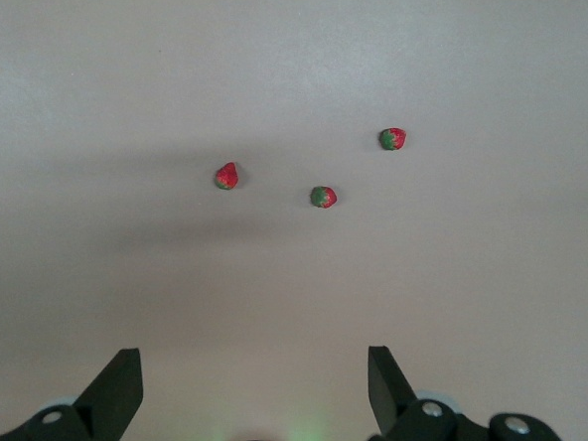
1. Do the fingers need to come up or go down in the wrist cam's view to aim at the small red strawberry located at (225, 179)? Format: JSON
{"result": "up"}
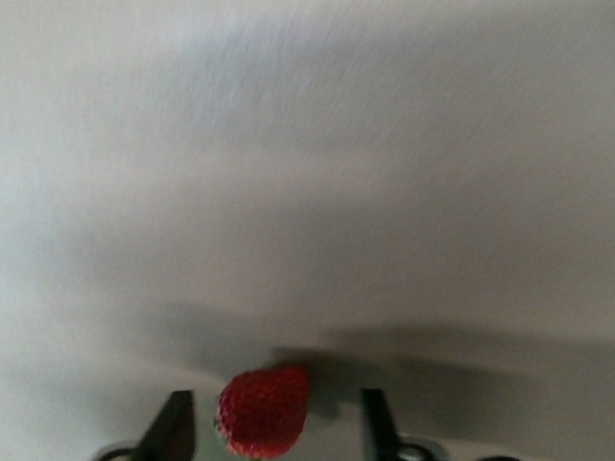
2. Do the fingers need to come up or go down in the wrist cam's view to aim at the small red strawberry? Format: JSON
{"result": "up"}
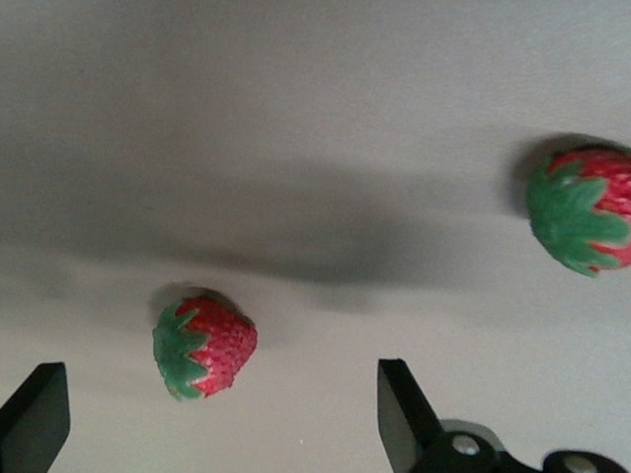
3. Do the fingers need to come up or go down in the wrist cam's view to aim at the strawberry located at (597, 199)? Format: JSON
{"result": "up"}
